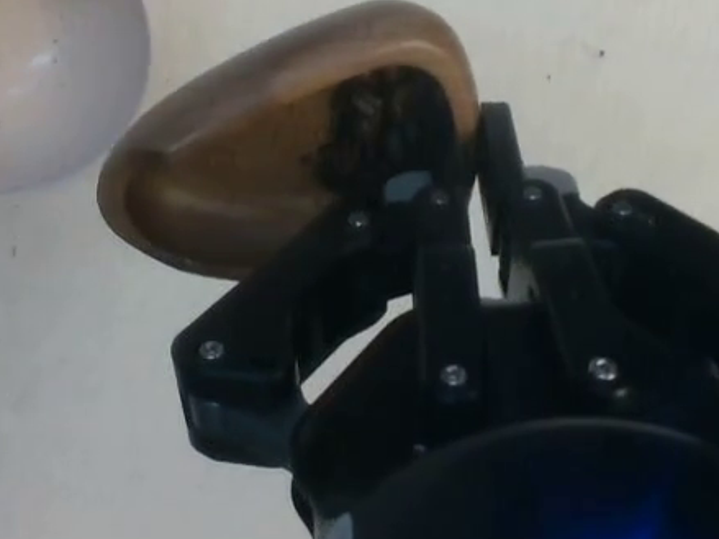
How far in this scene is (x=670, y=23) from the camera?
507mm

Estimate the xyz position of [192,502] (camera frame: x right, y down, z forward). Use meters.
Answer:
(-0.096, 0.134, 0.571)

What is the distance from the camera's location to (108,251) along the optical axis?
47.2 centimetres

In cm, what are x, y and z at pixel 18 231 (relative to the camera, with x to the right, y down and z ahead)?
(-15.5, -1.7, 45.3)

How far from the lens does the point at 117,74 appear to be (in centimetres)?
39.4

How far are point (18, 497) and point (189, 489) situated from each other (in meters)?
0.09

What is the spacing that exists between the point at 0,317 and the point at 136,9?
0.585 ft

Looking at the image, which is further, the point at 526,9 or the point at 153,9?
the point at 526,9

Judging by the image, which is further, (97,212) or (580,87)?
(580,87)

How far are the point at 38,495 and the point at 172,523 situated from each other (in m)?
0.08

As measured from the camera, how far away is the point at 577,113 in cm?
51.7

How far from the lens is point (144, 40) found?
14.68 inches

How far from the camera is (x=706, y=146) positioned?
0.56 metres

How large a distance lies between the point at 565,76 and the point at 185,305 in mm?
222

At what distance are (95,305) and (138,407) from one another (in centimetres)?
6.9

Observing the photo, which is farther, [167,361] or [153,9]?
[167,361]

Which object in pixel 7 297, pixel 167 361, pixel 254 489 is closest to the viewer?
pixel 7 297

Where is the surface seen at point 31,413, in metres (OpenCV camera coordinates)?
(-0.167, 0.074, 0.505)

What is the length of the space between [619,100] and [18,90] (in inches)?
11.66

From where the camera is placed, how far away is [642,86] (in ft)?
1.71

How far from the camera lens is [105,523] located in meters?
0.56

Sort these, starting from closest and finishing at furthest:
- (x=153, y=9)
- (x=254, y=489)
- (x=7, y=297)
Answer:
1. (x=153, y=9)
2. (x=7, y=297)
3. (x=254, y=489)

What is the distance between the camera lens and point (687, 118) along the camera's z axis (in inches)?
21.30
